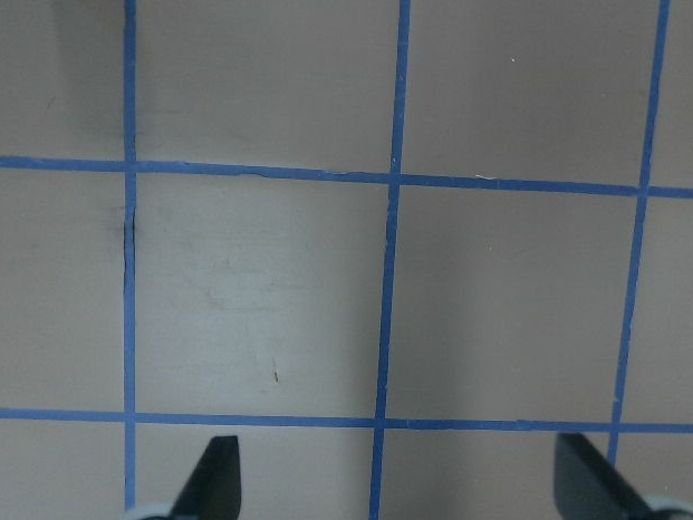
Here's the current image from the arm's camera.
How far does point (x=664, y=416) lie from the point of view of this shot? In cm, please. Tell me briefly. From the viewpoint of this photo, point (x=664, y=416) is 52.1 centimeters away.
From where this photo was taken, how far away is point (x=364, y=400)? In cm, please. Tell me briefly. The z-distance from the camera to point (x=364, y=400) is 50.5 centimeters.
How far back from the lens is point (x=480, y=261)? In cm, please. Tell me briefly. Point (x=480, y=261) has a depth from the camera of 49.3 centimeters.
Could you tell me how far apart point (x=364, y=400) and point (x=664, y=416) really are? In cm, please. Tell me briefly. Taking depth into account, point (x=364, y=400) and point (x=664, y=416) are 30.9 centimeters apart.
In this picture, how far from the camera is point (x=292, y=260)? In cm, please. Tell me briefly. The depth of point (x=292, y=260) is 48.6 centimeters.
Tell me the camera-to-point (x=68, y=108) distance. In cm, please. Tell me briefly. The camera is separated from point (x=68, y=108) by 46.1 centimeters.
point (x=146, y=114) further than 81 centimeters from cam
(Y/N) N
